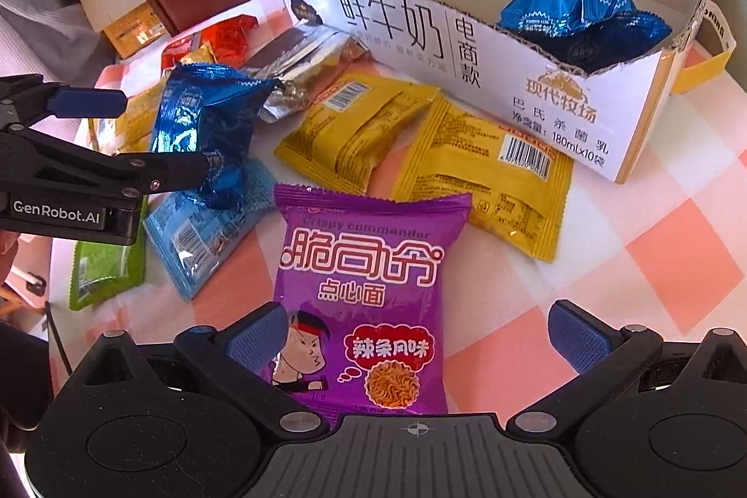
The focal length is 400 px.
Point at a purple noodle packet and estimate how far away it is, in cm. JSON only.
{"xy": [365, 294], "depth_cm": 16.0}
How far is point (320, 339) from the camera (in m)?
0.156
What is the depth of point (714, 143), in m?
0.198
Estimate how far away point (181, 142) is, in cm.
17.6
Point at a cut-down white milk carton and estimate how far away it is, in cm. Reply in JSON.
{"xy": [473, 62], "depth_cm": 19.2}
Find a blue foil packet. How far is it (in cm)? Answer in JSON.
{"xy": [203, 126], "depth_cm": 17.5}
